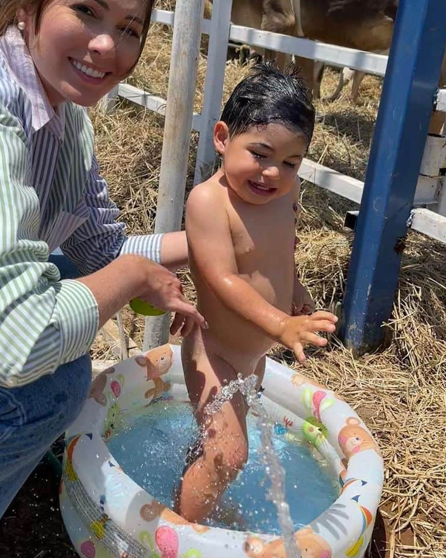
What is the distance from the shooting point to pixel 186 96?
255 cm

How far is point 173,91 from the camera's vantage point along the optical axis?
8.38 feet

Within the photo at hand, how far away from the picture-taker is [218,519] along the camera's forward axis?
2.10 m

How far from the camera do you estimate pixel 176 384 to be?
2524 mm

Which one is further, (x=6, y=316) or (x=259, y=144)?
(x=259, y=144)

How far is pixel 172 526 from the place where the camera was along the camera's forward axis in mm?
1650

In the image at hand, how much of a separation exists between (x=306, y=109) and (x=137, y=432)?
126 centimetres

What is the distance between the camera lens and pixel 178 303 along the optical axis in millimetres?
1680

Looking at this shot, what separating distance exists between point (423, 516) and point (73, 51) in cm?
171

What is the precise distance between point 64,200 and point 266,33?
176 cm

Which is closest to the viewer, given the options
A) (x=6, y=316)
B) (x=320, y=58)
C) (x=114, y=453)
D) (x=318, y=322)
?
(x=6, y=316)

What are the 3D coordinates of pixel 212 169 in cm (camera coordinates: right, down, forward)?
(-5, -54, 338)

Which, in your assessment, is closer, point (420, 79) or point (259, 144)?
point (259, 144)

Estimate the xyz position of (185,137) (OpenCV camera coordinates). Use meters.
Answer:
(-0.14, -0.53, 2.58)

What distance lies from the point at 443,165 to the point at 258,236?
108cm

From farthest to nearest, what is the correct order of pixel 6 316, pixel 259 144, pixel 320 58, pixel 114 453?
1. pixel 320 58
2. pixel 114 453
3. pixel 259 144
4. pixel 6 316

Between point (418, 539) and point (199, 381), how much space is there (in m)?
0.80

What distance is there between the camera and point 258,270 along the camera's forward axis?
210 centimetres

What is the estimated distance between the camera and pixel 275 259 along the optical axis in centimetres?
214

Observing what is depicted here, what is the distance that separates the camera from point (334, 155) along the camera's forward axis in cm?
490

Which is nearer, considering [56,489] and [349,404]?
[56,489]

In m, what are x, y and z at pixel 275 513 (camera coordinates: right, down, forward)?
(0.16, 0.73, 2.19)

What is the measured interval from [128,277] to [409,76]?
148cm
